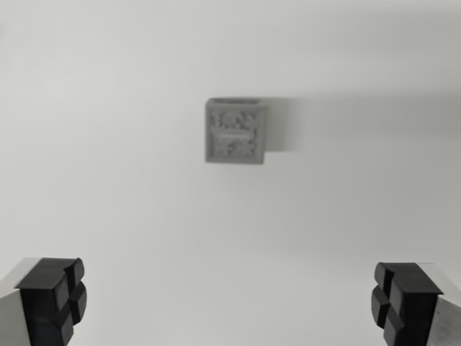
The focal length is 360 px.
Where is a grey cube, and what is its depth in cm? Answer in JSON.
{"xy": [235, 120], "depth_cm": 32.3}
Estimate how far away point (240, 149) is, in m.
0.33
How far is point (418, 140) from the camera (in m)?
0.38
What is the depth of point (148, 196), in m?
0.40
